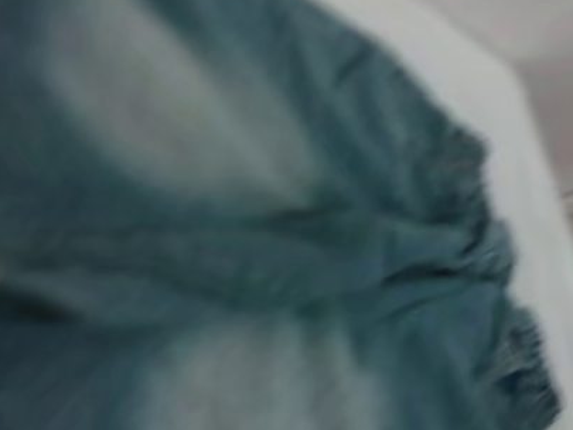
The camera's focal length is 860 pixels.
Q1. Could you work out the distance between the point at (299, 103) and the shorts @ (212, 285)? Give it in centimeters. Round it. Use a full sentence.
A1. As the crow flies, the point at (299, 103) to the shorts @ (212, 285) is 18 cm.

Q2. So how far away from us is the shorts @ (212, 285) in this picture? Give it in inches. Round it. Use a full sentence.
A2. The shorts @ (212, 285) appears at a camera distance of 12 in.

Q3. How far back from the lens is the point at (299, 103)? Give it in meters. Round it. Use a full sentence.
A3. The point at (299, 103) is at a depth of 0.45 m.

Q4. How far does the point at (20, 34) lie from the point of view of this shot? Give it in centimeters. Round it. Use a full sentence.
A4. Measured from the camera, the point at (20, 34) is 30 cm away.

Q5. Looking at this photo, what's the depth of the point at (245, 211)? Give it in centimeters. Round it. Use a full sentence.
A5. The distance from the camera to the point at (245, 211) is 36 cm.

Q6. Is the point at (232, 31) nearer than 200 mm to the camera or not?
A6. nope

